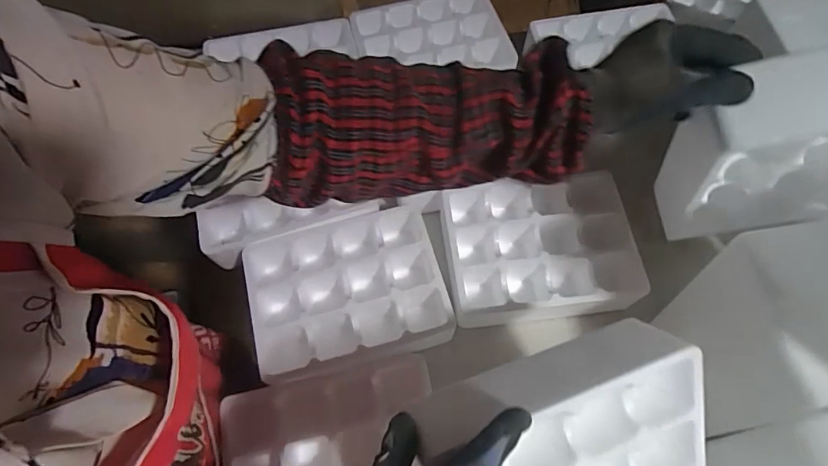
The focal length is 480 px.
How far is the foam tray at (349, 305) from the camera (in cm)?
63.6
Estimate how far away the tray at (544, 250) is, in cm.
66.1
